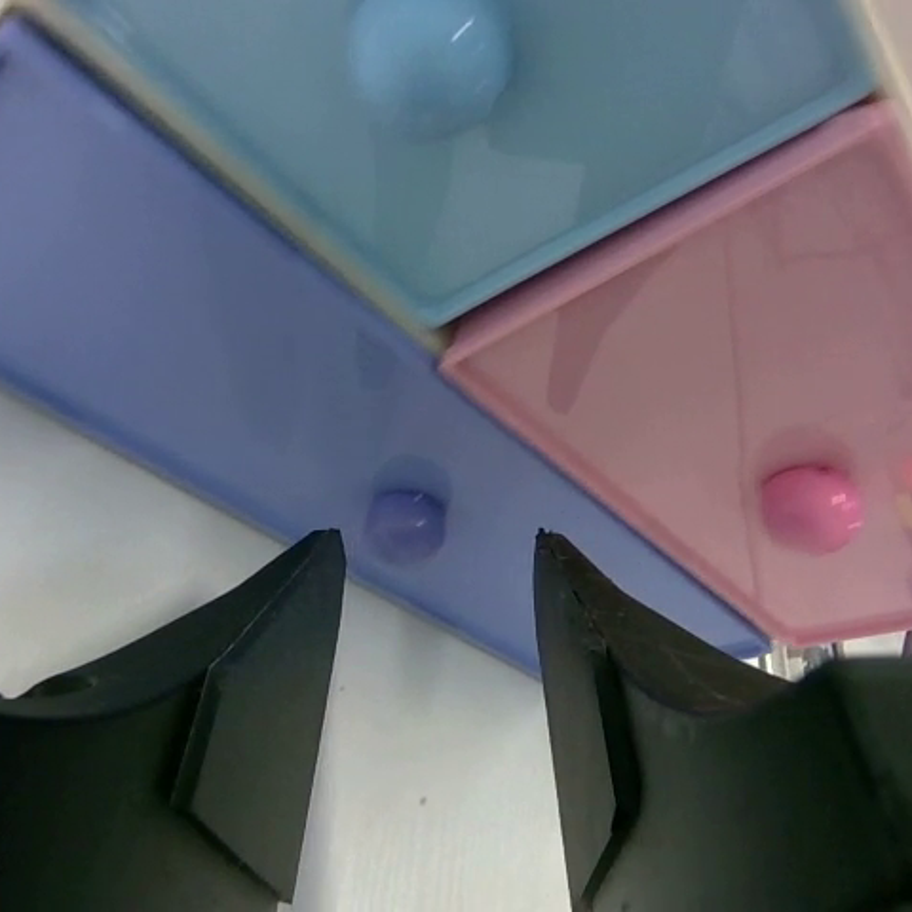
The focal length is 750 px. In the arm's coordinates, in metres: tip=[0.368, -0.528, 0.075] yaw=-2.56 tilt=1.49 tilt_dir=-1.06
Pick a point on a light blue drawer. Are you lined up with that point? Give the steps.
Light blue drawer: pixel (610, 114)
Where the gripper would land if lowered vertically: (273, 625)
Offset right in the picture ≈ -0.036 m, after correcting for the viewing angle (in raw pixels, the point is right of the landing spot)
Offset up in the picture ≈ 0.025 m
Picture right, in the arm's axes = (cos(yaw), sin(yaw)) = (cos(-2.56), sin(-2.56)) = (-0.836, -0.549)
Picture up, in the arm's axes = (-sin(yaw), cos(yaw)) = (0.549, -0.836)
Move = offset right · picture right + offset up · picture up = -0.036 · (-0.836, -0.549) + 0.025 · (0.549, -0.836) = (0.044, -0.001) m
Goal = tip + move = (0.368, -0.528) + (0.044, -0.001) = (0.412, -0.529) m
Length of the move = √(0.044² + (-0.001)²) = 0.044 m
Lined up (within 0.02 m)? 0.044 ≥ 0.02, so no
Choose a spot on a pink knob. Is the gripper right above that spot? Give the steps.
Pink knob: pixel (810, 504)
Where the gripper would land if lowered vertically: (273, 625)
Offset right in the picture ≈ 0.046 m
Offset up in the picture ≈ 0.004 m
Picture right, in the arm's axes = (cos(yaw), sin(yaw)) = (cos(-2.56), sin(-2.56)) = (-0.836, -0.549)
Picture up, in the arm's axes = (-sin(yaw), cos(yaw)) = (0.549, -0.836)
Move = offset right · picture right + offset up · picture up = 0.046 · (-0.836, -0.549) + 0.004 · (0.549, -0.836) = (-0.036, -0.029) m
Goal = tip + move = (0.368, -0.528) + (-0.036, -0.029) = (0.332, -0.557) m
Length of the move = √((-0.036)² + (-0.029)²) = 0.046 m
Lined up (within 0.02 m)? 0.046 ≥ 0.02, so no
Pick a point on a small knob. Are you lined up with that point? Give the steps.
Small knob: pixel (407, 523)
Where the gripper would land if lowered vertically: (273, 625)
Offset right in the picture ≈ 0.008 m
Offset up in the picture ≈ 0.016 m
Picture right, in the arm's axes = (cos(yaw), sin(yaw)) = (cos(-2.56), sin(-2.56)) = (-0.836, -0.549)
Picture up, in the arm's axes = (-sin(yaw), cos(yaw)) = (0.549, -0.836)
Move = offset right · picture right + offset up · picture up = 0.008 · (-0.836, -0.549) + 0.016 · (0.549, -0.836) = (0.002, -0.018) m
Goal = tip + move = (0.368, -0.528) + (0.002, -0.018) = (0.370, -0.546) m
Length of the move = √(0.002² + (-0.018)²) = 0.018 m
Lined up (within 0.02 m)? 0.018 < 0.02, so yes
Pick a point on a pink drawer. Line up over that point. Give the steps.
Pink drawer: pixel (743, 399)
Where the gripper would land if lowered vertically: (273, 625)
Offset right in the picture ≈ 0.019 m
Offset up in the picture ≈ 0.015 m
Picture right, in the arm's axes = (cos(yaw), sin(yaw)) = (cos(-2.56), sin(-2.56)) = (-0.836, -0.549)
Picture up, in the arm's axes = (-sin(yaw), cos(yaw)) = (0.549, -0.836)
Move = offset right · picture right + offset up · picture up = 0.019 · (-0.836, -0.549) + 0.015 · (0.549, -0.836) = (-0.008, -0.023) m
Goal = tip + move = (0.368, -0.528) + (-0.008, -0.023) = (0.360, -0.551) m
Length of the move = √((-0.008)² + (-0.023)²) = 0.024 m
Lined up before the move (within 0.02 m)? 0.024 ≥ 0.02, so no
